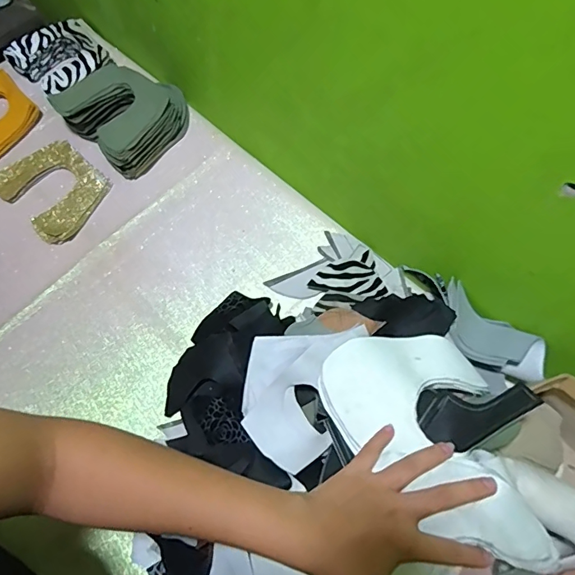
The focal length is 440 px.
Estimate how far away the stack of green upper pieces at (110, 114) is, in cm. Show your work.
Opposite edges: (81, 80), (160, 159)
Real span: about 17.8 cm
Span in pixels = sqrt((160 - 81)^2 + (159 - 80)^2) = 112 px
Distance from the camera = focal length * real span / span in pixels = 440 * 17.8 / 112 = 69.9 cm
